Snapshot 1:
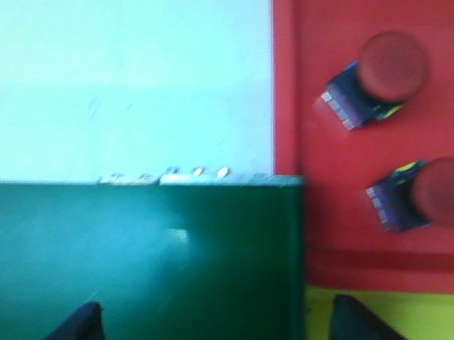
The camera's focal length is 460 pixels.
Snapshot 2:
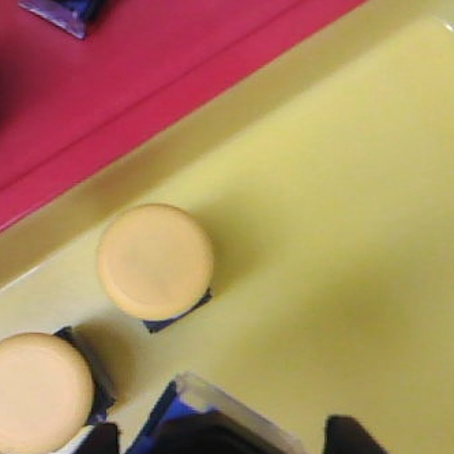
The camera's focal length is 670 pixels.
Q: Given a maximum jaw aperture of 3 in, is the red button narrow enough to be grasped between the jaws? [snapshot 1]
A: Yes.
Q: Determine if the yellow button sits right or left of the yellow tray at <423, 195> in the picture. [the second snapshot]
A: left
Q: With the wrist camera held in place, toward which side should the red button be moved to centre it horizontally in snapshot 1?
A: left
